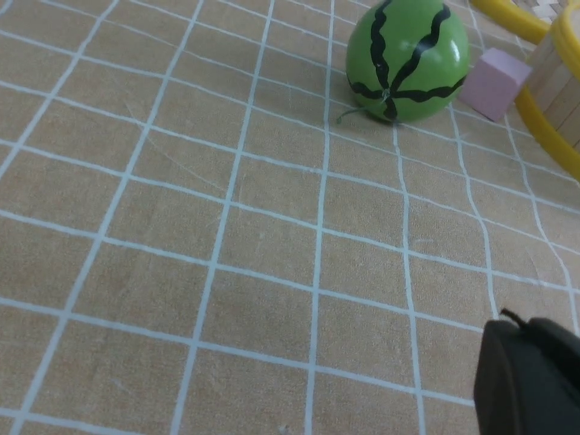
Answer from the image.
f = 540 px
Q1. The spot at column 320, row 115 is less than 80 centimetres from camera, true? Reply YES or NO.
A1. YES

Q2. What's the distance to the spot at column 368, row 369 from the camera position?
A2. 22.9 centimetres

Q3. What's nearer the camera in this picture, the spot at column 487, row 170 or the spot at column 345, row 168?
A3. The spot at column 345, row 168

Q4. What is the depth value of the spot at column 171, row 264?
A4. 23.2 centimetres

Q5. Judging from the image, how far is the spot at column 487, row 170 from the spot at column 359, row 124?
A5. 9.2 centimetres

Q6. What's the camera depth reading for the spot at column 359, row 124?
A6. 34.7 centimetres

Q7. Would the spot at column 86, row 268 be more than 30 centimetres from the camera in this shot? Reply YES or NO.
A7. NO

